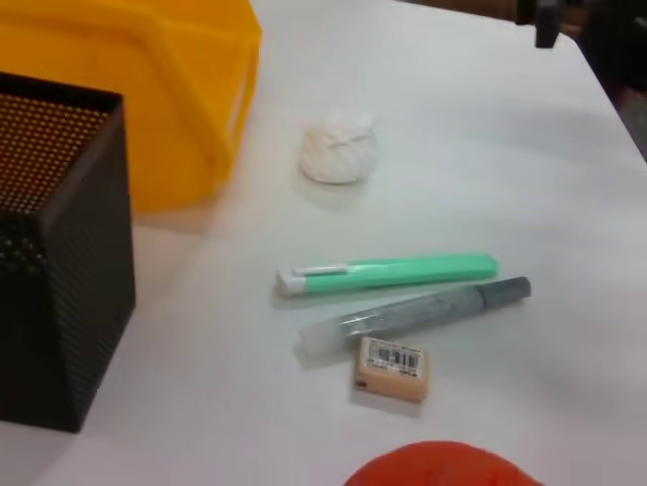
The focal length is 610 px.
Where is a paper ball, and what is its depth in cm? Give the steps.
Position in the image: (338, 149)
Edge pixels: (301, 142), (376, 153)
Size in pixels = √((376 - 301)² + (153 - 142)²) = 76 px
Physical size ≈ 5.2 cm
Depth = focal length × physical size / size in pixels = 610 × 5.2 / 76 = 41.7 cm
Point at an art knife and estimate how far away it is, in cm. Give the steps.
Position in the image: (390, 273)
Edge pixels: (276, 284), (496, 263)
Size in pixels = √((496 - 276)² + (284 - 263)²) = 221 px
Physical size ≈ 12.2 cm
Depth = focal length × physical size / size in pixels = 610 × 12.2 / 221 = 33.7 cm
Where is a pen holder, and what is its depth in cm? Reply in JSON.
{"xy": [55, 254], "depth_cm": 18.7}
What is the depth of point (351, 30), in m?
0.59
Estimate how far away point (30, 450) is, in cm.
22.8
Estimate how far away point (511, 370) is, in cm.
29.2
